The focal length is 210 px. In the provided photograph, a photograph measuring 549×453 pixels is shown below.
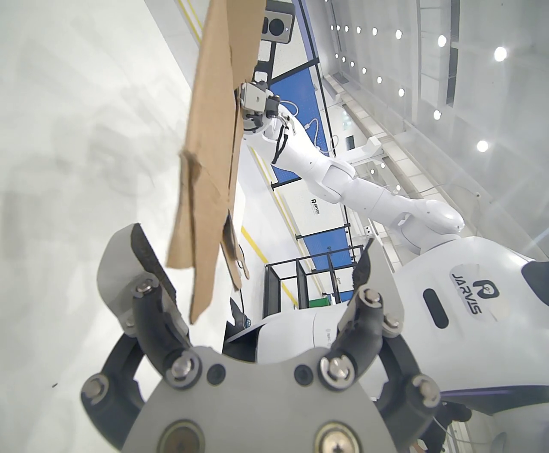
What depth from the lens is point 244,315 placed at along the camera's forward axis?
1.00 meters

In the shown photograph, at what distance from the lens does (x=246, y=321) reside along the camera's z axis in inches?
38.74

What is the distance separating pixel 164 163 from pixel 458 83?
4761mm

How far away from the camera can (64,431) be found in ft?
0.50

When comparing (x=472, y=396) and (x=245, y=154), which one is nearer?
(x=472, y=396)

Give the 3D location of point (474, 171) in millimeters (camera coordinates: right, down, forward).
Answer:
(3603, -1000, 3238)

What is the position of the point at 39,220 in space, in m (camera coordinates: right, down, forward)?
(-0.214, -0.010, 0.182)

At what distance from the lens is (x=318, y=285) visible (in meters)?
3.96

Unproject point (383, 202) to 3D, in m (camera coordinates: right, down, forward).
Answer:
(0.317, -0.072, 0.531)

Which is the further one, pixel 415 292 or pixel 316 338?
pixel 316 338

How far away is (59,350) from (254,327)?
628mm

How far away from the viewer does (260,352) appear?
57.3 centimetres

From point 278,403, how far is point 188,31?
10.005 ft

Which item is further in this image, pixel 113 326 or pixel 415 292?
pixel 415 292

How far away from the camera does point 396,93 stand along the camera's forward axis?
4.45m

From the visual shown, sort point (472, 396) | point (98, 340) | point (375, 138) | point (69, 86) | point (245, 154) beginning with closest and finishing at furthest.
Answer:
1. point (98, 340)
2. point (69, 86)
3. point (472, 396)
4. point (245, 154)
5. point (375, 138)

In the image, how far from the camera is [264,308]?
2129mm

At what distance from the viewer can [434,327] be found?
1.070ft

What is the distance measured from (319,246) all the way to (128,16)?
4092 mm

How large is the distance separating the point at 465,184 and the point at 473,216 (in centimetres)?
58.3

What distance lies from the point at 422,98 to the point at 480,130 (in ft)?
4.71

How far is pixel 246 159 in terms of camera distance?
2.81 meters

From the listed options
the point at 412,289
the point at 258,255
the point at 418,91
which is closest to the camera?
the point at 412,289
